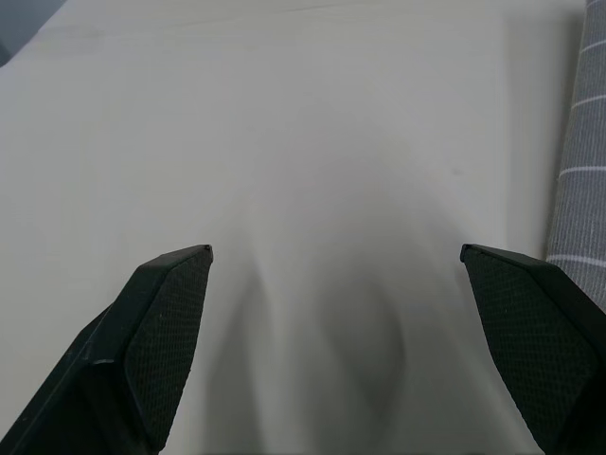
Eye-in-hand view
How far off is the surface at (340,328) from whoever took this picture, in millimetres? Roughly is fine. 122mm
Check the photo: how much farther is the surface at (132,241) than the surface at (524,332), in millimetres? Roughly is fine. 80mm
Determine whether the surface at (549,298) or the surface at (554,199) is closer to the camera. the surface at (549,298)
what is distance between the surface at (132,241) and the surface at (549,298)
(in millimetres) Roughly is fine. 145mm
